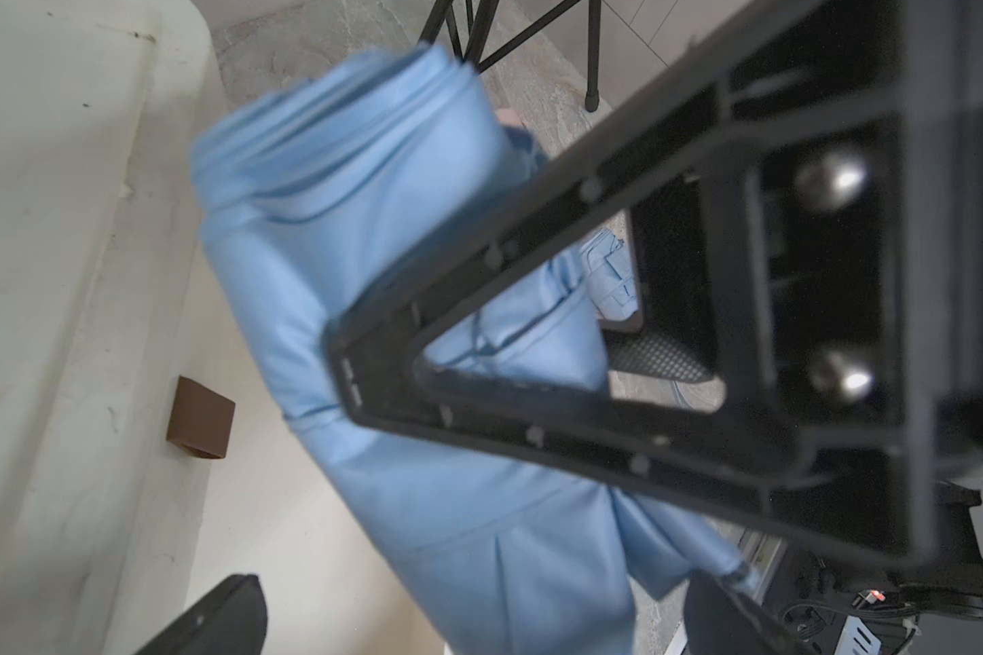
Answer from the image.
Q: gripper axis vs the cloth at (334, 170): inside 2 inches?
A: No
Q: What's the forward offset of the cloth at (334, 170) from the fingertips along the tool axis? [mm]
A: Something like 15 millimetres.
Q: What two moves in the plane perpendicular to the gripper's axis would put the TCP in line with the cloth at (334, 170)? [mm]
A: Go 23 millimetres to the left and 76 millimetres up.
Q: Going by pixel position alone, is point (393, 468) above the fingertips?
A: Yes.
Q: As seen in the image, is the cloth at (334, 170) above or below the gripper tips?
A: In the image, the cloth at (334, 170) is above the gripper tips.
